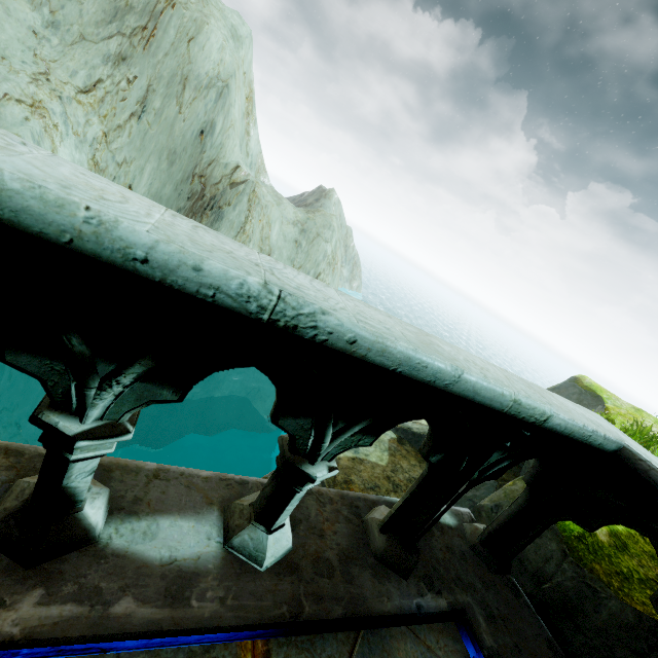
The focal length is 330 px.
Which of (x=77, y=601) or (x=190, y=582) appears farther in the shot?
(x=190, y=582)

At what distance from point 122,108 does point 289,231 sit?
10864 mm

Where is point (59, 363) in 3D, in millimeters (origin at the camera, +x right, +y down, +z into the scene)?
(-815, 104, 994)

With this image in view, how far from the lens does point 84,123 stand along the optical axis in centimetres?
1628

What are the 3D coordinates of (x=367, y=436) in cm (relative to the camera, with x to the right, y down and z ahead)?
(18, 50, 153)

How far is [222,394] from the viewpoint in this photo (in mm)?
20938

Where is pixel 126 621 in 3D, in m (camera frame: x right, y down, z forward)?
(-0.72, 1.04, 1.17)

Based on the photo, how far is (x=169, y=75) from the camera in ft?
57.6

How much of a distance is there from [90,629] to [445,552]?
2054mm

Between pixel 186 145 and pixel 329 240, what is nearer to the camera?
pixel 186 145

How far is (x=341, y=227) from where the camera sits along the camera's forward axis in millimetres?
37281

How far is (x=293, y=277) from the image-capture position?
1.13 m

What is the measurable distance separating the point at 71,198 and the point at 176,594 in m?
1.46

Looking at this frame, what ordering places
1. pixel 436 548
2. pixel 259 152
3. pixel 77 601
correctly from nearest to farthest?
pixel 77 601 → pixel 436 548 → pixel 259 152

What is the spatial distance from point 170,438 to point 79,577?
1978 centimetres

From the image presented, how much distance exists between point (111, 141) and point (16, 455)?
2152 centimetres

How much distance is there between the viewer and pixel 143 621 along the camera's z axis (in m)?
1.19

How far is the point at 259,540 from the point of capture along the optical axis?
1.57 meters

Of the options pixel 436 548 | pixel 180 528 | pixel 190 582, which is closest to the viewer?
pixel 190 582

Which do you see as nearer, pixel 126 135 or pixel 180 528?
pixel 180 528

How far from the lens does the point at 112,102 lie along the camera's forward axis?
55.5 feet

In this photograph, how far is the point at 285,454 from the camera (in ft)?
4.72

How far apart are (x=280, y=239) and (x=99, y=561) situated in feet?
72.1
